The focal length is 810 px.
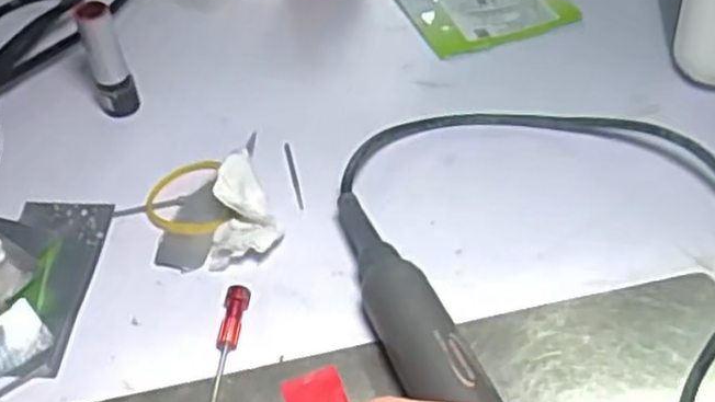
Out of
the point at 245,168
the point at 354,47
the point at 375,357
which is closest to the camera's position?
the point at 375,357

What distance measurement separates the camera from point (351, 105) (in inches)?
16.73

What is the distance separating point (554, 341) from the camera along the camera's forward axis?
316mm

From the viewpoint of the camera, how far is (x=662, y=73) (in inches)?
16.61

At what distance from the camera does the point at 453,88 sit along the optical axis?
0.429 m

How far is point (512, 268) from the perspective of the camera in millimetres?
343

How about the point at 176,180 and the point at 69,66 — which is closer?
the point at 176,180

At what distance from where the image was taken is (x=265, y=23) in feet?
1.540

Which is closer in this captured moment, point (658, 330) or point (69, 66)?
point (658, 330)

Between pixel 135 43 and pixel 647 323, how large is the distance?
0.300m

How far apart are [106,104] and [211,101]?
0.170 feet

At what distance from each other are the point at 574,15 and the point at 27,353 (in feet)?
1.095

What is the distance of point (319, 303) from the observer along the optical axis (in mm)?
335

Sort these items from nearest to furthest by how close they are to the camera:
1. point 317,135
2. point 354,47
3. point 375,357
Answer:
point 375,357
point 317,135
point 354,47

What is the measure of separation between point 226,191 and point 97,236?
2.49 inches

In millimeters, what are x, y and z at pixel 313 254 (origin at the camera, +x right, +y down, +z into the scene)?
(-19, 23, 353)

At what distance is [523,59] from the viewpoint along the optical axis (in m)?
0.437

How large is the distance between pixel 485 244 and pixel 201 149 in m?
0.150

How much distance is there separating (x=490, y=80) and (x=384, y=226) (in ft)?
0.394

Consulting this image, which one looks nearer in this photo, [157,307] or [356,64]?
[157,307]

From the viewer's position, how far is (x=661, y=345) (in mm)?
310

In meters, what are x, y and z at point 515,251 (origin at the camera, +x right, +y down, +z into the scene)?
(0.069, 0.022, 0.349)

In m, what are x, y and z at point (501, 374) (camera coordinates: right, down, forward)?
(0.055, 0.066, 0.305)
